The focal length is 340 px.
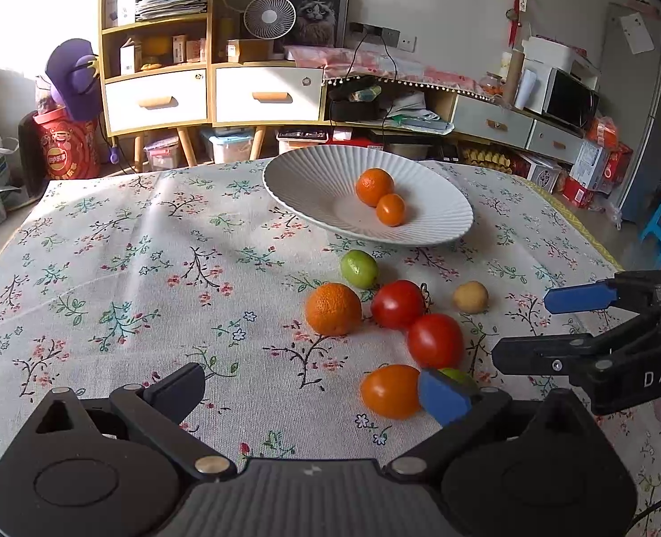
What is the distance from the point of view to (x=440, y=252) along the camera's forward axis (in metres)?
0.30

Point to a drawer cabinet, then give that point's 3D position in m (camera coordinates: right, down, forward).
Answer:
[214, 92], at (-0.359, -0.572, 0.916)

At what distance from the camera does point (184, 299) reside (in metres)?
0.22

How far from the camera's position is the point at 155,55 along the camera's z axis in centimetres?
86.7

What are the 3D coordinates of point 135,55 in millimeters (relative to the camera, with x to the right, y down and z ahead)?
(-608, -702, 773)

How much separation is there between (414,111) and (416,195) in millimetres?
970

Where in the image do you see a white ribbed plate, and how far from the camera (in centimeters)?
(303, 195), 31.2 centimeters

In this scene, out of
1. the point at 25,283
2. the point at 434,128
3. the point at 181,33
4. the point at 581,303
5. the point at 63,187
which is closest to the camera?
the point at 581,303

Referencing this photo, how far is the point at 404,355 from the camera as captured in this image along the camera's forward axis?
0.21 metres

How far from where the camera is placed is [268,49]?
92.9 cm

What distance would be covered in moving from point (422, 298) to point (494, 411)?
0.14 meters

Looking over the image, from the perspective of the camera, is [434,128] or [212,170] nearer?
[212,170]

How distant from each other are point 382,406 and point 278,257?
151mm

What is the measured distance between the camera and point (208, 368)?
0.18 meters

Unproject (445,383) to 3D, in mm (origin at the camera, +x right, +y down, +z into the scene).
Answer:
(41, 40, 108)

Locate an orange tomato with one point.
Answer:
(388, 392)

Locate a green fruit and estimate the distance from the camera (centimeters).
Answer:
(358,268), 24.3 centimeters

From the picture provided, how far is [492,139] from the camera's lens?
1240 millimetres

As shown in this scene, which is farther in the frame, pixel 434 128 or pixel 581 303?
pixel 434 128

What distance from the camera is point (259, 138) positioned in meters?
1.09

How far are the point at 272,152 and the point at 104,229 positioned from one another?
995mm
